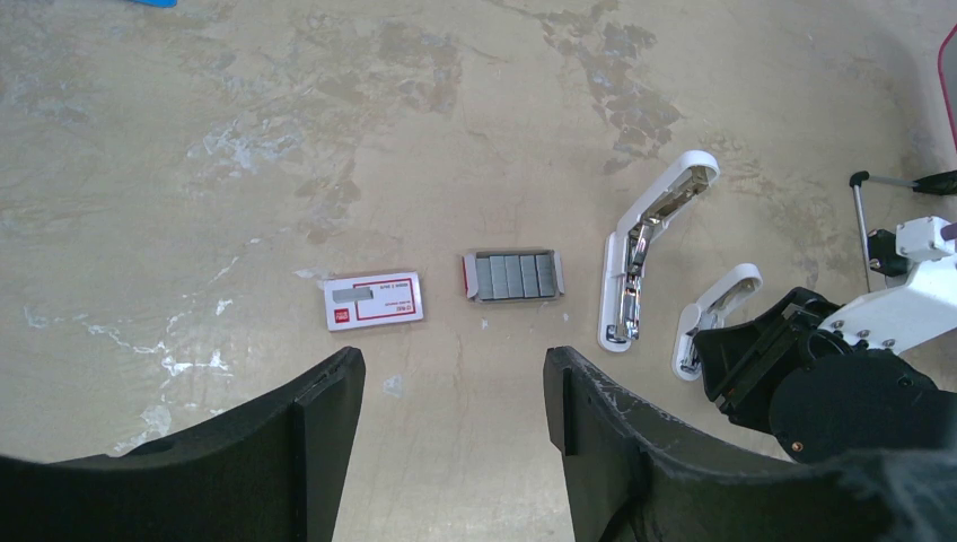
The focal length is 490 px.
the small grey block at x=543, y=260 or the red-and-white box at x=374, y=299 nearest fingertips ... red-and-white box
